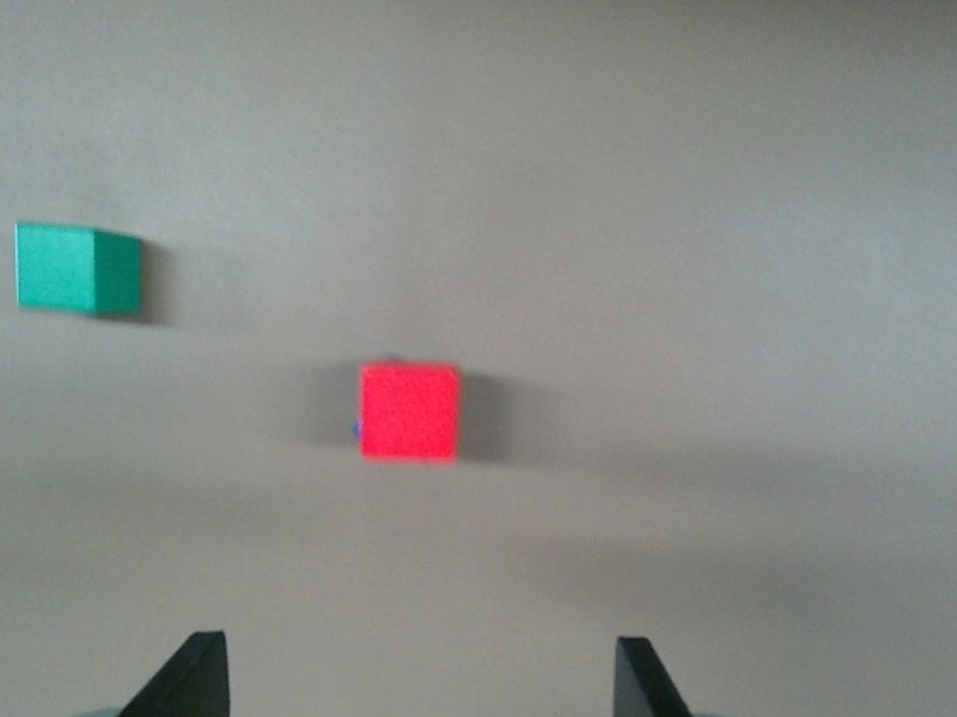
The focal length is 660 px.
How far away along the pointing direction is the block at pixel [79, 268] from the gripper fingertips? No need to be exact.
Roughly 24 centimeters ahead of the tips.
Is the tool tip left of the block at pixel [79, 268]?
no
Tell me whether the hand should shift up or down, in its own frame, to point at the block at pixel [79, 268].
Move the gripper up.
